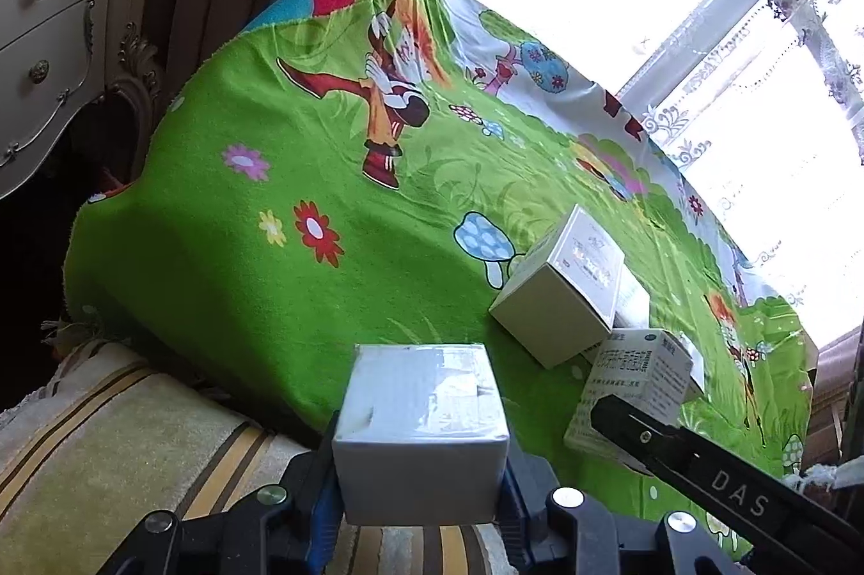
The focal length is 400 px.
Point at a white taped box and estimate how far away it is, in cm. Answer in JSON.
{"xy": [420, 407], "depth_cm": 9.4}
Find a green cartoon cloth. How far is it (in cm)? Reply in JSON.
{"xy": [296, 234], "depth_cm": 17.7}
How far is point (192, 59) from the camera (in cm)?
42.6
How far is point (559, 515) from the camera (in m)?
0.07
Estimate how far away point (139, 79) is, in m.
0.40
